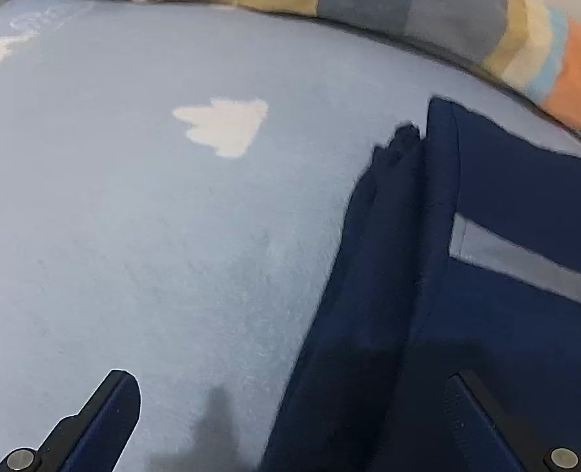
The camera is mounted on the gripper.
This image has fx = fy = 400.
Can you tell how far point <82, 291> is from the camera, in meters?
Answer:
approximately 0.200 meters
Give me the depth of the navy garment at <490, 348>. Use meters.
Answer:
approximately 0.165 meters
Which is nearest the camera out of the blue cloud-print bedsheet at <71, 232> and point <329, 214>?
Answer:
the blue cloud-print bedsheet at <71, 232>
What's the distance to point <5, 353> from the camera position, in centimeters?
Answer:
approximately 16.8 centimeters
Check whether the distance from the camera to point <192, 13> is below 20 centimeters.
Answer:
no
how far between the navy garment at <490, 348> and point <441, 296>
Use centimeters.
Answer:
approximately 3.5 centimeters
